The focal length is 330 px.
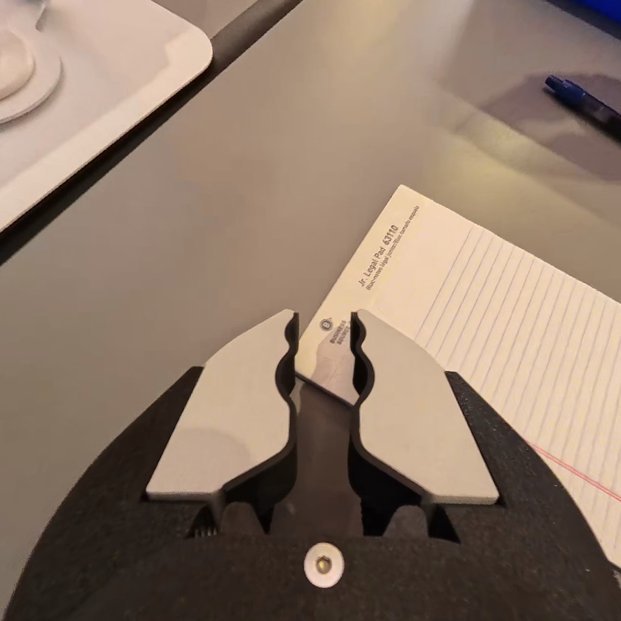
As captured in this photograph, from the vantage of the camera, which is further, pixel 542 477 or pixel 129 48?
pixel 129 48

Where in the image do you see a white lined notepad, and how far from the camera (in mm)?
[551, 388], 156 mm

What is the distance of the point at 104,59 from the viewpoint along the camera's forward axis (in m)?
0.216

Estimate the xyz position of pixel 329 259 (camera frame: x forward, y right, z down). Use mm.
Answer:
(177, 11, -26)

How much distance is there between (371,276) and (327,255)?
1.01 inches

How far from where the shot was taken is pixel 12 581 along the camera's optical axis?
11.6 centimetres

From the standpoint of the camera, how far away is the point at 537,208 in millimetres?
202

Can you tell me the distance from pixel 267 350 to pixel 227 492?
0.046 meters

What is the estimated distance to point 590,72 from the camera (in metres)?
0.260

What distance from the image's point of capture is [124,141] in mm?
198

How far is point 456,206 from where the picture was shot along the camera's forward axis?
0.198 metres

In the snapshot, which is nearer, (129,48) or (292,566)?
(292,566)

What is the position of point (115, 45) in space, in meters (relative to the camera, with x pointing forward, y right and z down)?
(0.221, -0.117, -0.160)

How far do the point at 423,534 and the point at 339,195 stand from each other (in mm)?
175

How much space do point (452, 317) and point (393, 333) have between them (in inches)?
2.92

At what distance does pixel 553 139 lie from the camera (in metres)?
0.227

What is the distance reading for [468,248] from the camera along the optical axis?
0.185 meters
